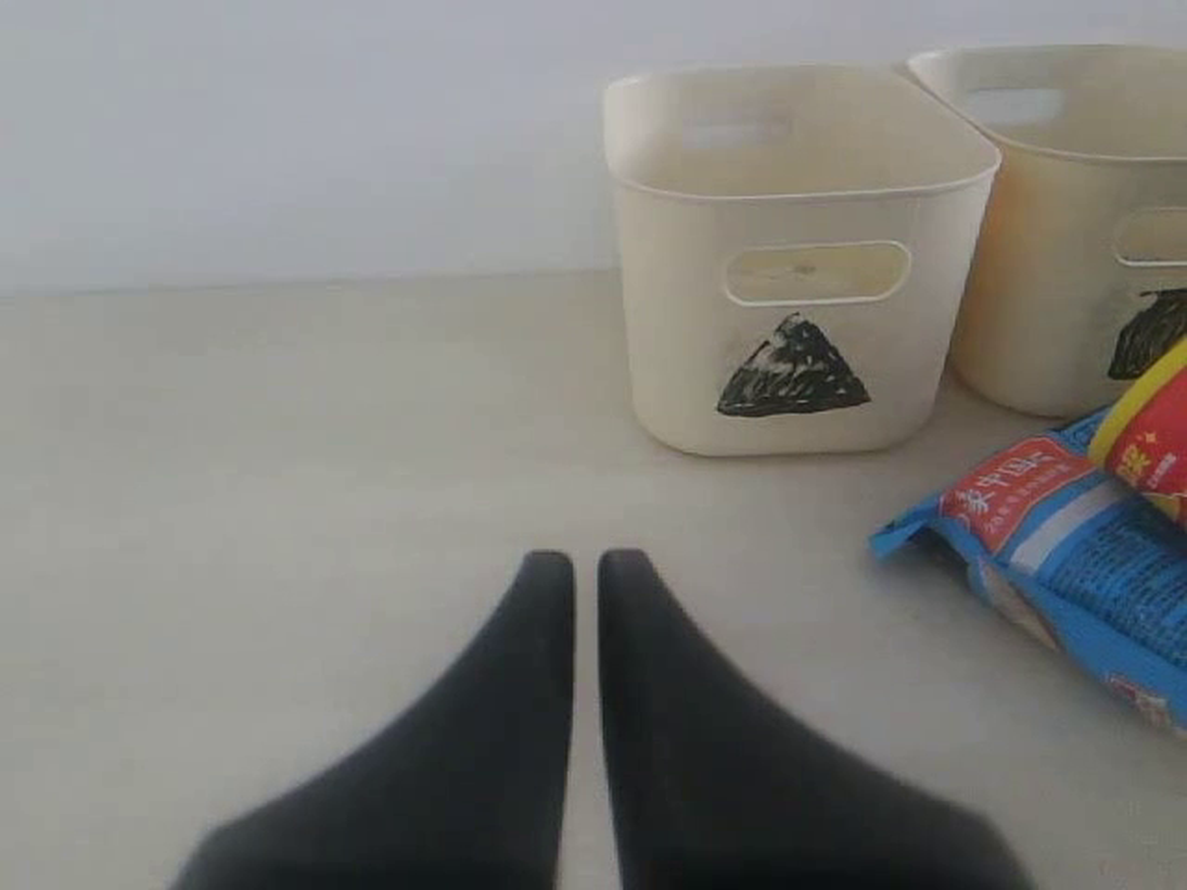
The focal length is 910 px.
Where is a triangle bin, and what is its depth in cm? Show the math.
Position in the image: (670, 316)
Opposite edges: (620, 265), (972, 254)
Span in pixels = √((972 − 620)² + (265 − 254)²) = 352 px
Physical span ≈ 15.6 cm
Depth = focal length × physical span / span in pixels = 910 × 15.6 / 352 = 40.3 cm
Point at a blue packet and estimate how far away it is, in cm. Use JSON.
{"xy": [1058, 559], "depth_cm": 31.5}
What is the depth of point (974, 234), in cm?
40.5
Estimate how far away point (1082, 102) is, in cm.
59.5
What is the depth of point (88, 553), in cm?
41.9
